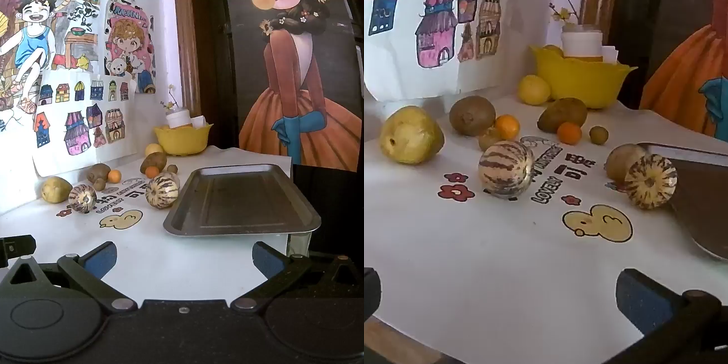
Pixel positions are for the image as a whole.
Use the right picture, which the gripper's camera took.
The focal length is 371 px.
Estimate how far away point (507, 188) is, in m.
0.305
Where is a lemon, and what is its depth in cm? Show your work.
Pixel: (533, 89)
Opposite edges: (517, 90), (550, 90)
Size in the image = 550 - 517 = 33 px
True size ~ 6.0 cm
Depth = focal length * true size / size in the image = 371 * 6.0 / 33 = 67.5 cm
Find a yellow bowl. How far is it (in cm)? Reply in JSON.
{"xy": [580, 78], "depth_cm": 65.5}
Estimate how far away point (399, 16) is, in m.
0.375
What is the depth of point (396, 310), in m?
0.188
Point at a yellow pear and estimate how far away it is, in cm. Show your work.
Pixel: (411, 135)
Opposite edges: (388, 116), (430, 159)
Size in the image = sqrt((430 - 388)**2 + (159 - 116)**2) = 60 px
True size ~ 5.7 cm
Depth = focal length * true size / size in the image = 371 * 5.7 / 60 = 35.2 cm
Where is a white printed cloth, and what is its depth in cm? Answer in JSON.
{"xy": [446, 260], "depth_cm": 23.4}
